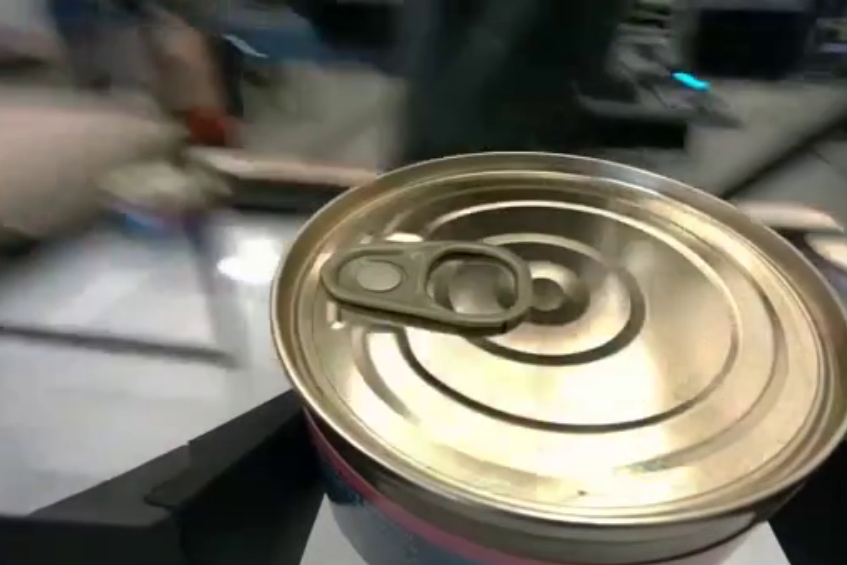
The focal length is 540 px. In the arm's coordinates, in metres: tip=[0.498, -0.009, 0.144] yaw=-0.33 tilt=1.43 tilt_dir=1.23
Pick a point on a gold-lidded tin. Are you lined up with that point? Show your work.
Gold-lidded tin: at (567, 334)
Where the gripper would land if lowered vertically: (538, 400)
Error right in the picture ≈ 0.000 m
Error up in the picture ≈ -0.019 m (as if seen from straight overhead; perspective puts the point's pixel above the landing spot)
Picture right, in the arm's axes = (cos(yaw), sin(yaw)) = (cos(-0.33), sin(-0.33)) = (0.946, -0.324)
Picture up, in the arm's axes = (-sin(yaw), cos(yaw)) = (0.324, 0.946)
Move = error right × picture right + error up × picture up = 0.000 × (0.946, -0.324) + (-0.019) × (0.324, 0.946) = (-0.006, -0.018) m
New position = tip + move = (0.498, -0.009) + (-0.006, -0.018) = (0.492, -0.027) m
Distance to move = √((-0.006)² + (-0.018)²) = 0.019 m
Lined up (within 0.02 m)? 0.019 < 0.02, so yes
